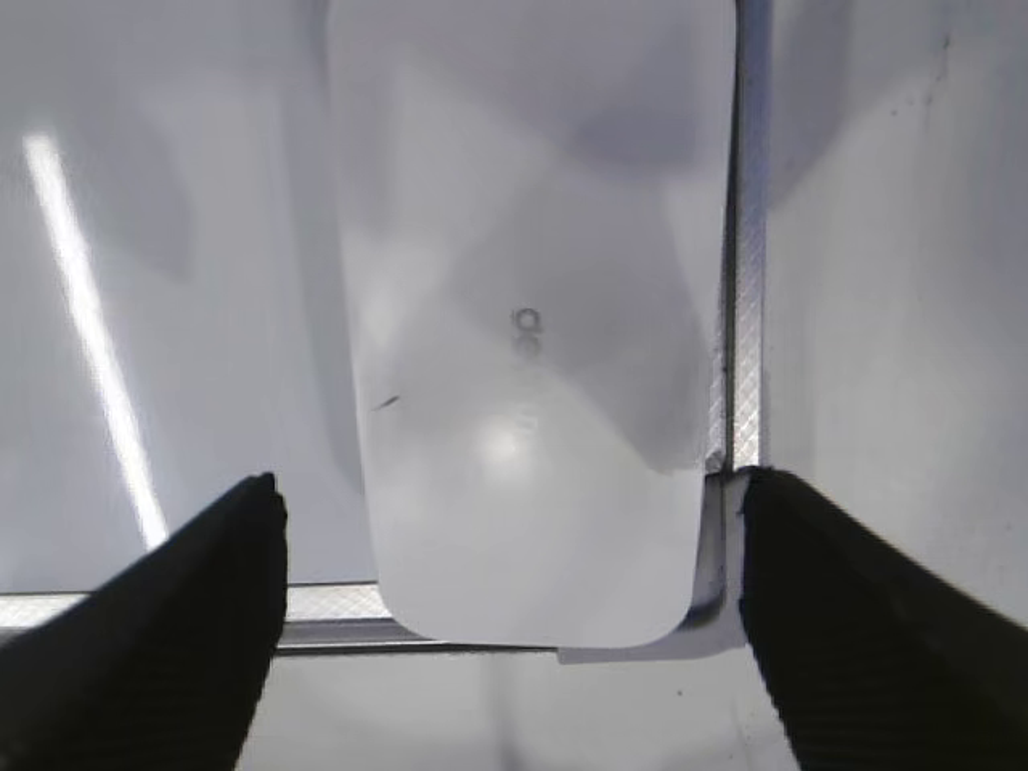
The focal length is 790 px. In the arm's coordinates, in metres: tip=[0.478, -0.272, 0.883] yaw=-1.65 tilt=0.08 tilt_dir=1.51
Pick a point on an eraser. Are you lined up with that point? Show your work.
Eraser: at (530, 322)
Spot straight below the gripper: (518, 433)
Error right in the picture ≈ 0.002 m
Error up in the picture ≈ 0.021 m
Picture right, in the arm's axes = (cos(yaw), sin(yaw)) = (cos(-1.65), sin(-1.65)) = (-0.079, -0.997)
Picture up, in the arm's axes = (-sin(yaw), cos(yaw)) = (0.997, -0.079)
Move = error right · picture right + error up · picture up = 0.002 · (-0.079, -0.997) + 0.021 · (0.997, -0.079) = (0.021, -0.004) m
New position = tip + move = (0.478, -0.272) + (0.021, -0.004) = (0.499, -0.276) m
Length of the move = √(0.021² + (-0.004)²) = 0.021 m
Lined up (within 0.02 m)? 0.021 ≥ 0.02, so no
